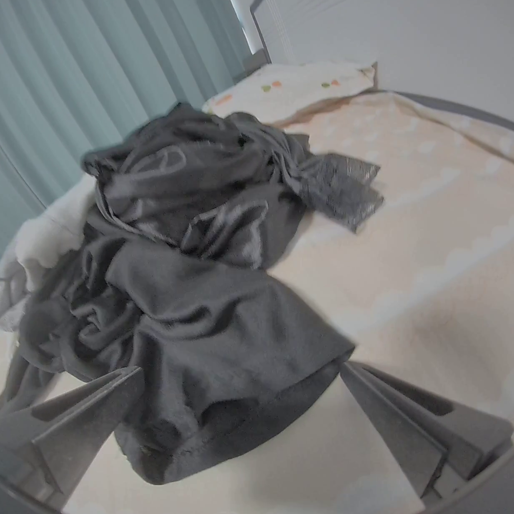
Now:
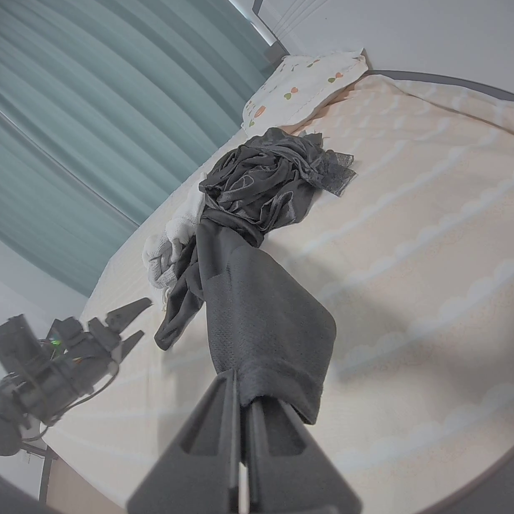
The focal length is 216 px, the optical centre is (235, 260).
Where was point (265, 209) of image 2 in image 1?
[199, 228]
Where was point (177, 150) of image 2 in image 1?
[118, 140]
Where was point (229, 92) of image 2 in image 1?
[195, 94]
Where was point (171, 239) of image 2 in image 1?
[20, 259]
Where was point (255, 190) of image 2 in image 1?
[189, 182]
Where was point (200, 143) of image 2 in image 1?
hidden
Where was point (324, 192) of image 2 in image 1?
[321, 220]
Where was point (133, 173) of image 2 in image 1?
[62, 153]
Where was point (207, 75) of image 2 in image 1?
[176, 66]
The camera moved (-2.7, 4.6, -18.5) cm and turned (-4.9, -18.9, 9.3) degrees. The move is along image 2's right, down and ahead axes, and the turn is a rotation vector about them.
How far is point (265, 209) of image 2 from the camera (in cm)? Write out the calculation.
In image 1: (199, 228)
Lens distortion: small
Without the rotation = (199, 228) rotated by (4.9, 18.9, -9.3) degrees = (264, 209)
Shift in x = 264 - 265 = -1 px, too small to triangulate
Depth by eye ≈ 35.1 cm
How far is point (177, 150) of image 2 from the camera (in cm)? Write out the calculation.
In image 1: (118, 140)
Lens distortion: too large to triangulate
Depth by eye ≈ 147.2 cm
